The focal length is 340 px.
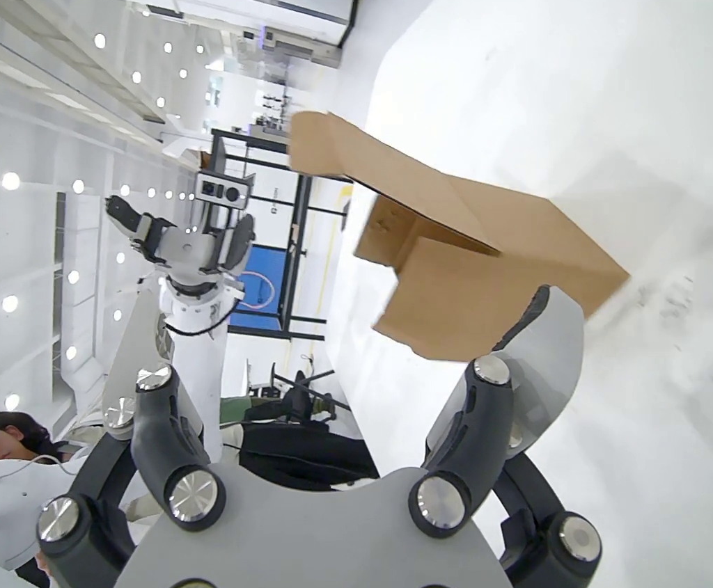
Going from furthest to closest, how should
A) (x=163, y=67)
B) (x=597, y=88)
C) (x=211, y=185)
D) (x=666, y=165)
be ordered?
(x=163, y=67)
(x=211, y=185)
(x=597, y=88)
(x=666, y=165)

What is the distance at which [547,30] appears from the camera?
0.230 meters

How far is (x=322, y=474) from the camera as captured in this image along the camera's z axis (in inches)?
37.09

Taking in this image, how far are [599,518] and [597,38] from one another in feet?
0.866

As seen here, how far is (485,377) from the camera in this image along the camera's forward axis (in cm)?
7.8

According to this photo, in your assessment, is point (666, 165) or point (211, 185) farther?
point (211, 185)

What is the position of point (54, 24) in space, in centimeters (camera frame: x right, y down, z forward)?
(-312.8, -279.9, 286.0)

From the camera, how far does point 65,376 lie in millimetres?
4147

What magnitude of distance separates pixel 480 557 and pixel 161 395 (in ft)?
0.237

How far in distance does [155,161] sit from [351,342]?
19.426 ft

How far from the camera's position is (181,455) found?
0.212 feet

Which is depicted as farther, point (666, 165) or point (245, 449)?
point (245, 449)

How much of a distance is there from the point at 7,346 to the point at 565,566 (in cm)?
513.9

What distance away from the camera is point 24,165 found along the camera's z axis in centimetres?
318.8

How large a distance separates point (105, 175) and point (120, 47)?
5.439ft

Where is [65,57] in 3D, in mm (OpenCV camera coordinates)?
(-3374, -2733, 3287)

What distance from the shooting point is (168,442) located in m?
0.067

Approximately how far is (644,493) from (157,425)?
19.8 centimetres

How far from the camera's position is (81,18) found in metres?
3.109

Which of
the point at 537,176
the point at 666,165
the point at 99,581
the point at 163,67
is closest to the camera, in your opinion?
the point at 99,581

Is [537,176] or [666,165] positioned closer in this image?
[666,165]

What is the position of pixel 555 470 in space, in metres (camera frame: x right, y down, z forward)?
(0.109, 0.100, 0.197)

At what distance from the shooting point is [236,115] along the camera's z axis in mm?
4707
